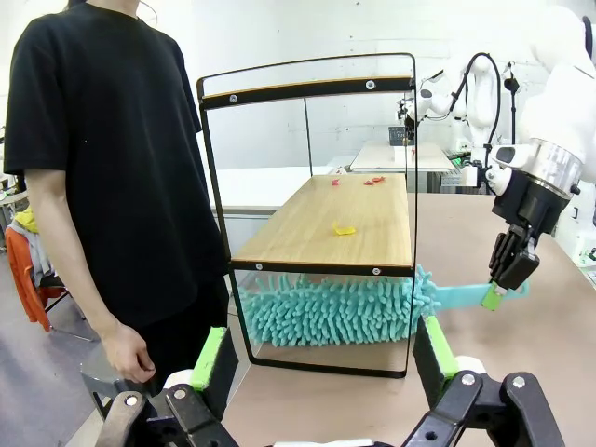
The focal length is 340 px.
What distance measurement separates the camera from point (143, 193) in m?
0.50

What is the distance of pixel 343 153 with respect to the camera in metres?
3.31

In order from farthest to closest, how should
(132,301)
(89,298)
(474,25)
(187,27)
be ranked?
(474,25) → (187,27) → (132,301) → (89,298)

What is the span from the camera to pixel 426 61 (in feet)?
9.09

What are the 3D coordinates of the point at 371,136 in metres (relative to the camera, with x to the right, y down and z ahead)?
(0.654, -1.033, 3.186)

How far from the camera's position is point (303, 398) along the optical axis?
0.37 metres

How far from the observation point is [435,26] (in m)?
2.61

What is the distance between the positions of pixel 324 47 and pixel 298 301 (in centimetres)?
320.4

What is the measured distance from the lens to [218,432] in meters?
0.08

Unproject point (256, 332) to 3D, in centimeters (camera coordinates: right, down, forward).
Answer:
(-6.8, 12.8, 45.2)

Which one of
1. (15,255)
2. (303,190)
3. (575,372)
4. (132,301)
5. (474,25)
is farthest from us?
(474,25)

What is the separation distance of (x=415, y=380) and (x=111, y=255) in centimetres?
47.4

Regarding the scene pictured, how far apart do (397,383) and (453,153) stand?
2.27 m

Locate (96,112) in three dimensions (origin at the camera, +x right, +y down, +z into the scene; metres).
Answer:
(-0.308, -0.189, 0.405)

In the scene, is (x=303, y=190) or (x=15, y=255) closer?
(x=303, y=190)

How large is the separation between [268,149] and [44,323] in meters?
2.14

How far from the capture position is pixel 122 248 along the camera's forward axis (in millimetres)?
481

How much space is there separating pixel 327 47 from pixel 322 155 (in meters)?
1.11

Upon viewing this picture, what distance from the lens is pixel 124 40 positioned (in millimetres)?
438

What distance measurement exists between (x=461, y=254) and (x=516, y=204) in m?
0.33

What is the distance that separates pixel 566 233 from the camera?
2.544 feet

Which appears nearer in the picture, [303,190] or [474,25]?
[303,190]

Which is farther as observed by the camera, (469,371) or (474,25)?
(474,25)
